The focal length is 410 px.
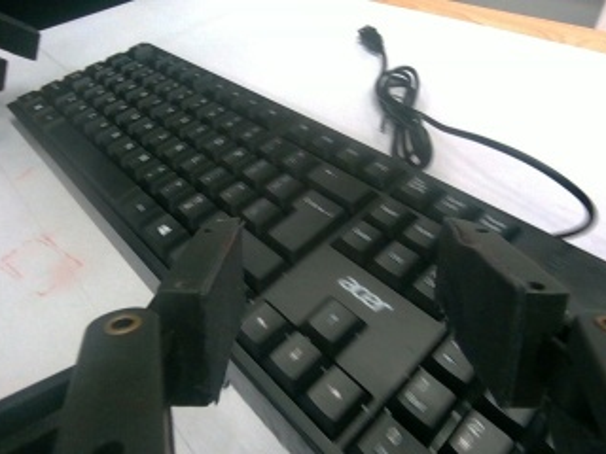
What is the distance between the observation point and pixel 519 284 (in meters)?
0.070

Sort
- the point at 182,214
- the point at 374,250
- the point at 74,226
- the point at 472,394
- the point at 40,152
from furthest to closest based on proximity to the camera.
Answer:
the point at 40,152
the point at 74,226
the point at 182,214
the point at 374,250
the point at 472,394

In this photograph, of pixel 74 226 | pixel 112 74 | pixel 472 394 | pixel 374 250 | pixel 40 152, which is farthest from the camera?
pixel 112 74

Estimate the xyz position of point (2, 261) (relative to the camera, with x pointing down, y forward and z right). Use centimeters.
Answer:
(1.9, 21.7, -15.9)

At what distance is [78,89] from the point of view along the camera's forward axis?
31.1cm

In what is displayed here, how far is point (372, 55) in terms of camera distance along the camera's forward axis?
349 mm

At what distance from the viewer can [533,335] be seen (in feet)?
0.231

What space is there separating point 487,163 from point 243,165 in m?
0.140

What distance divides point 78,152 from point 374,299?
204 mm

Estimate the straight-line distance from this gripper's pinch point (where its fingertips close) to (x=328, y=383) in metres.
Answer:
0.052

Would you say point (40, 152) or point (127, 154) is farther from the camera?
point (40, 152)

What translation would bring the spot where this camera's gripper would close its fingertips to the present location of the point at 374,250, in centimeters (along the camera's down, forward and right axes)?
(0.4, 6.2, 2.1)

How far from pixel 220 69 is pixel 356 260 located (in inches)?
10.02

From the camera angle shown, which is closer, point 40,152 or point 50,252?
point 50,252

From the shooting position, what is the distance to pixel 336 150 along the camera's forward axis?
0.223 metres

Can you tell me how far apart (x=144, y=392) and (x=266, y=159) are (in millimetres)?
183

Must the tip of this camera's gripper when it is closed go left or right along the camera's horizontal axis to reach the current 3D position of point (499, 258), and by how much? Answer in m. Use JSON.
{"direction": "right", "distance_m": 0.029}

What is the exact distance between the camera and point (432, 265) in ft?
0.543

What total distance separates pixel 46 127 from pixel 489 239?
295 mm

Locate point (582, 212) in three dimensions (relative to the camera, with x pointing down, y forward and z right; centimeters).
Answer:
(-0.7, 20.6, 14.1)

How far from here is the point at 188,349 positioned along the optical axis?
0.236 feet

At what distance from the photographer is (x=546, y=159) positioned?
0.776 ft

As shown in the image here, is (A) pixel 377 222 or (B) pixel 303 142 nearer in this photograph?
(A) pixel 377 222

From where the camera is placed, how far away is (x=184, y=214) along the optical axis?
0.655 feet

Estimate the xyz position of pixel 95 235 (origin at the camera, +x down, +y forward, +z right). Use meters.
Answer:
(0.005, 0.225, -0.114)

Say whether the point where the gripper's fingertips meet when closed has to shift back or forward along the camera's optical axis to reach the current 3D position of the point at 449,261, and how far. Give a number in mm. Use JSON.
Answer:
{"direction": "back", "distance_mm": 18}

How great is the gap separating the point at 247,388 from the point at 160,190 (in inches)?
4.64
